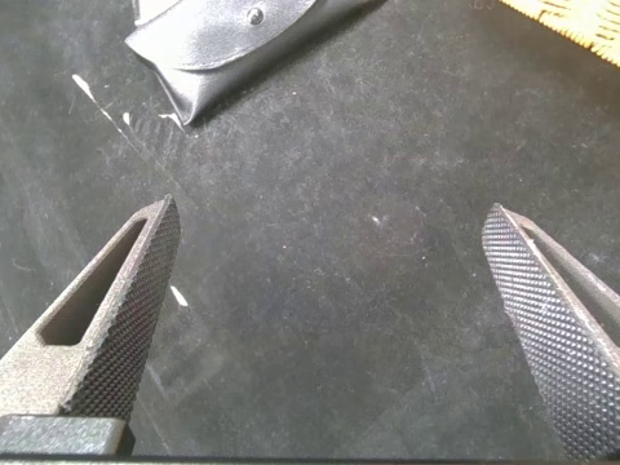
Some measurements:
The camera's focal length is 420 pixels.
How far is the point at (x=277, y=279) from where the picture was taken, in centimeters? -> 26
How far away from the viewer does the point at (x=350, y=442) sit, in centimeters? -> 22
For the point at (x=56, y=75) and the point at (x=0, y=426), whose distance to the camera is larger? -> point at (x=56, y=75)
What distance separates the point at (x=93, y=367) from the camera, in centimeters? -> 8
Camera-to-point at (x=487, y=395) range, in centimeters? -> 21
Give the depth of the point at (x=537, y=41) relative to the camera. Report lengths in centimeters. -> 23
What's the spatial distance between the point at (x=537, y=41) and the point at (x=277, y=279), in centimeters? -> 20
